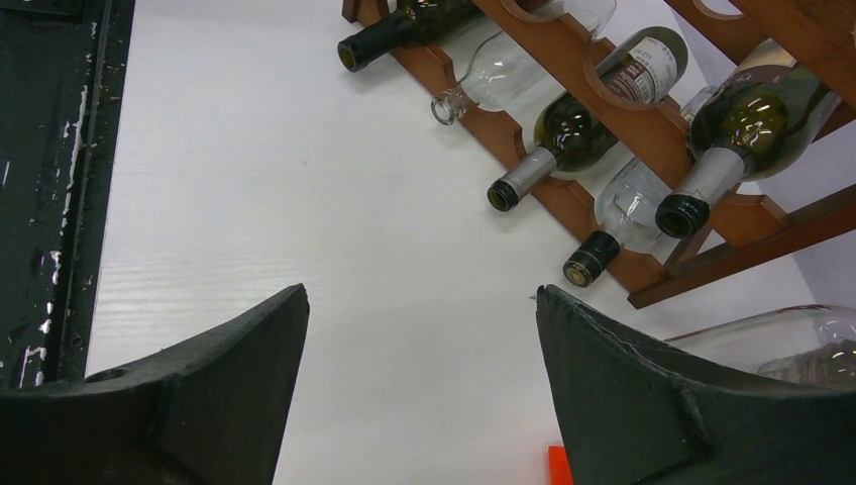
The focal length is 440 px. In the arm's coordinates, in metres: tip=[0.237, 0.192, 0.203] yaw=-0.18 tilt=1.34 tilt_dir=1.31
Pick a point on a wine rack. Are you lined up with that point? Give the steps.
Wine rack: at (765, 232)
Going straight down, the gripper lands at: (342, 376)
Gap right in the image ≈ 0.267 m
Gap up in the image ≈ 0.087 m
Image right, in the arm's axes = (cos(yaw), sin(yaw)) = (cos(-0.18), sin(-0.18)) = (0.984, -0.179)
Image up, in the arm's axes = (-sin(yaw), cos(yaw)) = (0.179, 0.984)
Move = gap right × image right + gap up × image up = 0.267 × (0.984, -0.179) + 0.087 × (0.179, 0.984) = (0.278, 0.038) m
Target = tip + move = (0.237, 0.192) + (0.278, 0.038) = (0.515, 0.230) m
Distance to move = √(0.278² + 0.038²) = 0.281 m
Lined up (within 0.02 m)? 0.281 ≥ 0.02, so no
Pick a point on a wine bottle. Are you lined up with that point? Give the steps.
Wine bottle: at (628, 201)
Going straight down, the gripper lands at: (342, 376)
Gap right in the image ≈ 0.233 m
Gap up in the image ≈ 0.151 m
Image right, in the arm's axes = (cos(yaw), sin(yaw)) = (cos(-0.18), sin(-0.18)) = (0.984, -0.179)
Image up, in the arm's axes = (-sin(yaw), cos(yaw)) = (0.179, 0.984)
Move = gap right × image right + gap up × image up = 0.233 × (0.984, -0.179) + 0.151 × (0.179, 0.984) = (0.256, 0.107) m
Target = tip + move = (0.237, 0.192) + (0.256, 0.107) = (0.493, 0.299) m
Distance to move = √(0.256² + 0.107²) = 0.277 m
Lined up (within 0.02 m)? 0.277 ≥ 0.02, so no
